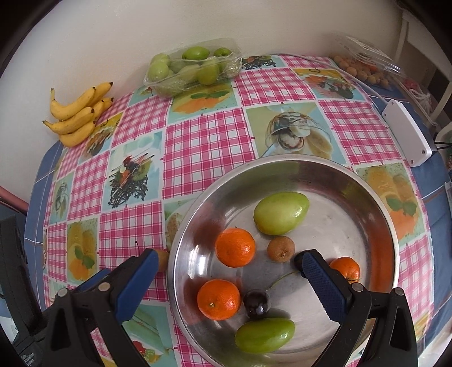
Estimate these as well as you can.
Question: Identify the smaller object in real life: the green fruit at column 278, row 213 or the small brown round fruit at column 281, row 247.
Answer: small brown round fruit

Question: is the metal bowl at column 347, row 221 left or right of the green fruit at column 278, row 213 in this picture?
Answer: right

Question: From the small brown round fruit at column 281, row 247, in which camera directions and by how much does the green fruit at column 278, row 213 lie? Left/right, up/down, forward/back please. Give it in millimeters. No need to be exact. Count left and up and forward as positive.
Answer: [4, 31, 0]

